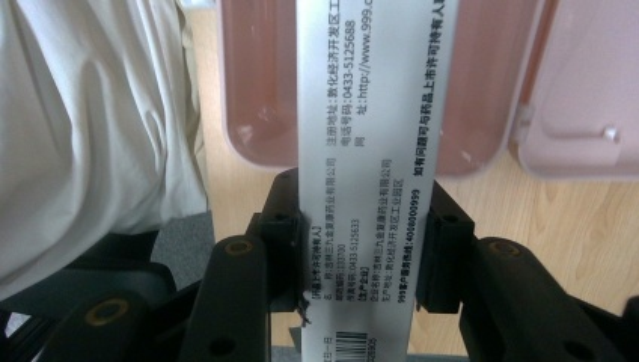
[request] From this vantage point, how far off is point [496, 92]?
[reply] about 28.9 cm
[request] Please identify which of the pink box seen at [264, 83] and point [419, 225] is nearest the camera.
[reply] point [419, 225]
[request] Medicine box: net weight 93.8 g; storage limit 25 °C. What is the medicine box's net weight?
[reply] The medicine box's net weight is 93.8 g.
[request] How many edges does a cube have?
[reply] A cube has 12 edges.
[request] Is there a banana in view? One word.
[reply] No
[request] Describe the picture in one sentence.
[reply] A black gripper holds a white medicine box with Chinese text above a wooden surface, where an open pink container sits near some white fabric.
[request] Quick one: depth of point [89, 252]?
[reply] about 40.3 cm
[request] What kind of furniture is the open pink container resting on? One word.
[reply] Table
